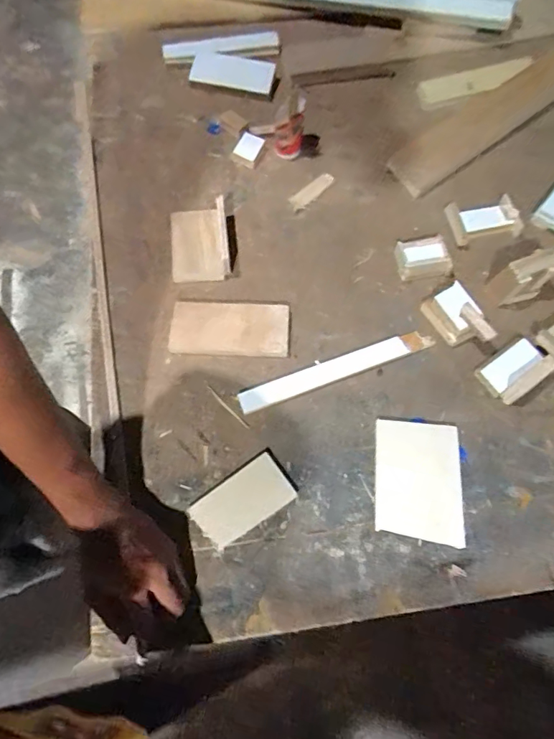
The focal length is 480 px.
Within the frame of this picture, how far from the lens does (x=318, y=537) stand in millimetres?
544

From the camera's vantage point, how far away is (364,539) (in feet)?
1.77

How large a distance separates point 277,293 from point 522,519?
414mm

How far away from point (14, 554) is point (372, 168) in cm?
69.8

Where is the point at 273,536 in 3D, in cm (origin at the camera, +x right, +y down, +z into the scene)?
(-0.4, 19.0, 54.4)

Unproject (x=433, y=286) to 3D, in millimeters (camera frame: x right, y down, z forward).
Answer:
(216, -115, 662)

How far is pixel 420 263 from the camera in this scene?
0.66 m

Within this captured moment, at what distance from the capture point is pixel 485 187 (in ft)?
2.30

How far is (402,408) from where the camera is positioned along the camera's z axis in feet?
1.96

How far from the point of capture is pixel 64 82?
5.897 ft

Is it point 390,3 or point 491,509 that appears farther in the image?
point 390,3

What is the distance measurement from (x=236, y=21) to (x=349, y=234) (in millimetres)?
500

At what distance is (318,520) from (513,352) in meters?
0.33

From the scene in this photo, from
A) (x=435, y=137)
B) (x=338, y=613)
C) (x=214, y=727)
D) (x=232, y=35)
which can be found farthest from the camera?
(x=214, y=727)

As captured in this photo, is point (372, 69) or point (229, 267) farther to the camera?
point (372, 69)

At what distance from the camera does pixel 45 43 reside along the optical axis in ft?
6.27

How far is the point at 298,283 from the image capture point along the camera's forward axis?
0.68 meters

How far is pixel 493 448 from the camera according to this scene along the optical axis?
1.913 feet

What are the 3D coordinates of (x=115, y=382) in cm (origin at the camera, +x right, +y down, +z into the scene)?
(-20.7, 1.6, 61.3)

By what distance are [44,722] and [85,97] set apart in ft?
2.69

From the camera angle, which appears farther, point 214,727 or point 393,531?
point 214,727

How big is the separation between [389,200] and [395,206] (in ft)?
0.04

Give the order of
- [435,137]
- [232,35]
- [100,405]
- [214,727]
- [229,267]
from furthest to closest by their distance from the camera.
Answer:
[214,727]
[232,35]
[435,137]
[229,267]
[100,405]
